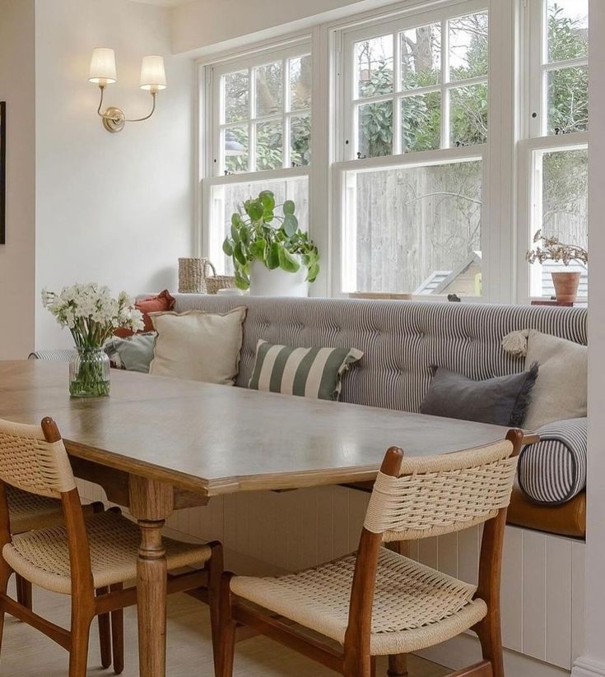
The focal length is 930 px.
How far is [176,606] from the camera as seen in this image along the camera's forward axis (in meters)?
3.02

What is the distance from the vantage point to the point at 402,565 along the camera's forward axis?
2.04 meters

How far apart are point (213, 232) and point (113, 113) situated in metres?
0.89

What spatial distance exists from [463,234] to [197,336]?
1296 mm

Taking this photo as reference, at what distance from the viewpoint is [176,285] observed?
5609 millimetres

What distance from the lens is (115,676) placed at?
8.26 ft

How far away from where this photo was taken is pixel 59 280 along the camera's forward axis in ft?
16.8

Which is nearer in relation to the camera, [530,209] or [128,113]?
[530,209]

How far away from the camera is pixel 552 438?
7.66ft

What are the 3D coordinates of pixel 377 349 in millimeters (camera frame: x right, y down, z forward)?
(298, 43, 3703)

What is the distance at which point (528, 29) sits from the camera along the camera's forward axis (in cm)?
381

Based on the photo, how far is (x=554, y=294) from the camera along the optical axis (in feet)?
12.4

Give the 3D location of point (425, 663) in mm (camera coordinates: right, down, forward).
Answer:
(346, 917, 2625)

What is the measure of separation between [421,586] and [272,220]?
326 centimetres

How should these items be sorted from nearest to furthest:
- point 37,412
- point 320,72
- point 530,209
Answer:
point 37,412, point 530,209, point 320,72

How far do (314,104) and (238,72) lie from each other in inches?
32.7

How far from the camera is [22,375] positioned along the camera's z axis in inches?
130

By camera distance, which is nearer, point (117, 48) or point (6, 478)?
point (6, 478)

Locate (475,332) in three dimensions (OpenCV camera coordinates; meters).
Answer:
(0.62, -0.02, 3.35)

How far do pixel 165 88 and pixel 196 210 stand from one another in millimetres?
744

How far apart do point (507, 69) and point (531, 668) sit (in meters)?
2.45

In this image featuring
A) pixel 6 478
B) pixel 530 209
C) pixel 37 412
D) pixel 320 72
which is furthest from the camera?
pixel 320 72
